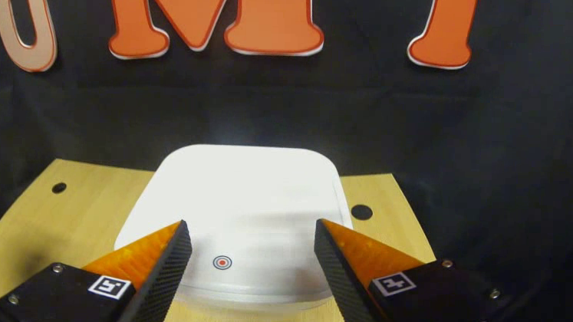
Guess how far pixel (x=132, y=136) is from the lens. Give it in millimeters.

Around 440 millimeters.

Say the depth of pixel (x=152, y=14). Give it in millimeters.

Around 240 millimeters.

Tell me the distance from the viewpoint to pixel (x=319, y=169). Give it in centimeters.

Around 29.1 centimeters.

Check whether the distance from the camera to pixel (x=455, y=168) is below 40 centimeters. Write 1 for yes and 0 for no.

0

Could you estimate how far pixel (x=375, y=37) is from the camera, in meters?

Around 0.306 meters.

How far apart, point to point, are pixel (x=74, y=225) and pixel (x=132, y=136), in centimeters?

Around 29.4 centimeters.

